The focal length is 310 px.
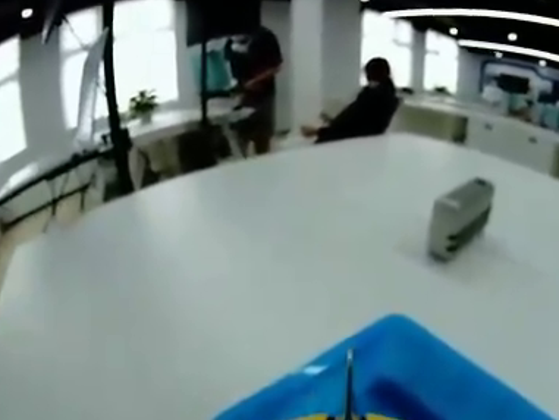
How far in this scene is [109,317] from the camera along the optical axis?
0.849 ft

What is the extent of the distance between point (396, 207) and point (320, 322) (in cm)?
25.1

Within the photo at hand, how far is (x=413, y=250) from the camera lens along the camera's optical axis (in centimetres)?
31.7

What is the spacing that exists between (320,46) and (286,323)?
3.59 metres

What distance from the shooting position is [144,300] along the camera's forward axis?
11.01 inches

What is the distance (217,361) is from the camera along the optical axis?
0.21 metres

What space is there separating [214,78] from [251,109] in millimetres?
613

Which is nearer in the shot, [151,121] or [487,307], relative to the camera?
[487,307]

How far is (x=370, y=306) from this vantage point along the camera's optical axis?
0.799ft

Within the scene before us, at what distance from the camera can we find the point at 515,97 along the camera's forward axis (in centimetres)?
339.3

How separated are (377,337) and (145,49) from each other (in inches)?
157.73

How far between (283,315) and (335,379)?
0.344 ft

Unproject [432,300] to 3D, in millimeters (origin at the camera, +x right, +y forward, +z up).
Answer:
(133, 240, -77)

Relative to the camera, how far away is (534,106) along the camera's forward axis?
132.50 inches

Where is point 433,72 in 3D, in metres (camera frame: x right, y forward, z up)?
(2.619, 4.804, 2.640)

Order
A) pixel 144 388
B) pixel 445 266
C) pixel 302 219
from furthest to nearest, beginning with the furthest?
pixel 302 219 > pixel 445 266 > pixel 144 388

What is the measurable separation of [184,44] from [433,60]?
13.613ft

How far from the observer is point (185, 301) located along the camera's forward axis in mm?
273

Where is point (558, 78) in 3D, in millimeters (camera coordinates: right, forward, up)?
(4076, 3082, 2370)

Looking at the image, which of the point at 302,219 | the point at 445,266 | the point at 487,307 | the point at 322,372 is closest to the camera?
the point at 322,372

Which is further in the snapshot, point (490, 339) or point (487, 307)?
point (487, 307)

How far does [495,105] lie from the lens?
366.0 cm
